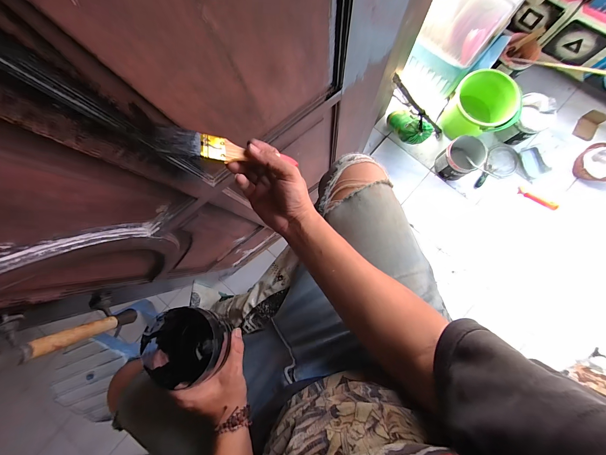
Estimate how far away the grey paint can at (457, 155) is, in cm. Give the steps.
Endpoints: (480, 140), (442, 179)
True size ≈ 27.5 cm
Size in the image = √((480 - 442)² + (179 - 140)²) = 54 px
Focal length ≈ 280 px
Depth = focal length · true size / size in the image = 280 · 27.5 / 54 = 142.6 cm
